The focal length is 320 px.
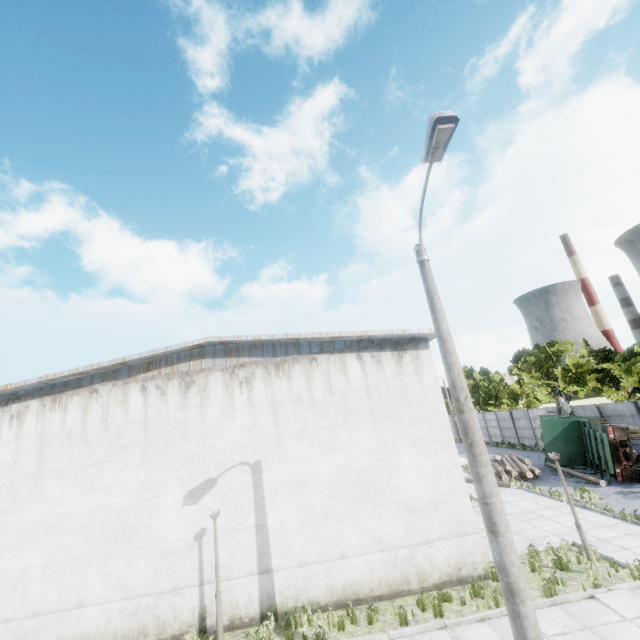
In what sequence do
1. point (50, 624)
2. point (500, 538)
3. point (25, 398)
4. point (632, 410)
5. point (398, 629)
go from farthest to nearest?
point (632, 410)
point (25, 398)
point (50, 624)
point (398, 629)
point (500, 538)

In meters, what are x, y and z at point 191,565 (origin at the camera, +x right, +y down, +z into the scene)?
(-4.02, 7.68, 10.01)

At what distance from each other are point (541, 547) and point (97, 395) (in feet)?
55.0

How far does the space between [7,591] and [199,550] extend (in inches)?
226

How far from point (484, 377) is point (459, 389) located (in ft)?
138

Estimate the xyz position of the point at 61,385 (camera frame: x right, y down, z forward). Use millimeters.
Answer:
(-9391, 2379, 11625)

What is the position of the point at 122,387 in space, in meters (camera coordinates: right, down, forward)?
(-7.19, 2.46, 11.65)

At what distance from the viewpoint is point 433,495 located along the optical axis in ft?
35.3

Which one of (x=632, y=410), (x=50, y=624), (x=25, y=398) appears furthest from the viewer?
(x=632, y=410)

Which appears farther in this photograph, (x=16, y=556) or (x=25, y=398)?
(x=25, y=398)

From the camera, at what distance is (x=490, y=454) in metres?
32.2

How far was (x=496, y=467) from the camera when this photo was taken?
21.3 m

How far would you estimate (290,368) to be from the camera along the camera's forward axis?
12000 mm

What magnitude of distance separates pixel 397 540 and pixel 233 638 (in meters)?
5.49

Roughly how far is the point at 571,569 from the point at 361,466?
22.5ft

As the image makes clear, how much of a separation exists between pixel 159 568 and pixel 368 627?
21.2ft

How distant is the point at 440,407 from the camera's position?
11672mm

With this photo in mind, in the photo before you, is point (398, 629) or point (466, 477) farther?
point (466, 477)

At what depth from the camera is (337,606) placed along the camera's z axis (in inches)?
384

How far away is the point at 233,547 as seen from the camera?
10180 mm

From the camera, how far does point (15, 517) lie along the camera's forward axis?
10305mm

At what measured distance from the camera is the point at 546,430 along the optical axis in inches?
906
